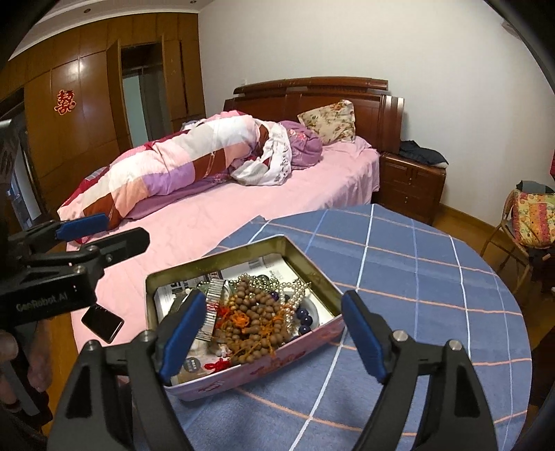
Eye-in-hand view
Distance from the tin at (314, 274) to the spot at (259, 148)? 92.2 centimetres
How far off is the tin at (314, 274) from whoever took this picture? 25.1 centimetres
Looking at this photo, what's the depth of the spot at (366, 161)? 123.4 centimetres
